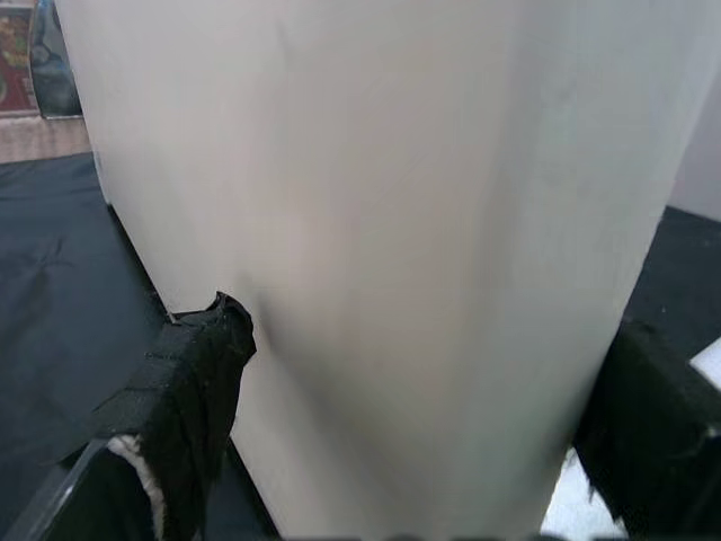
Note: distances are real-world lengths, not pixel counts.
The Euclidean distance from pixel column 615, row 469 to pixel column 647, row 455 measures 0.8 centimetres.
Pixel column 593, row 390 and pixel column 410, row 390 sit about 3.3 centimetres from each other.
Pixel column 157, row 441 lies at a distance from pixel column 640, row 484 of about 7.1 centimetres.
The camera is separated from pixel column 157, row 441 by 6.1 centimetres.
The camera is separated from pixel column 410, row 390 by 6.6 centimetres.
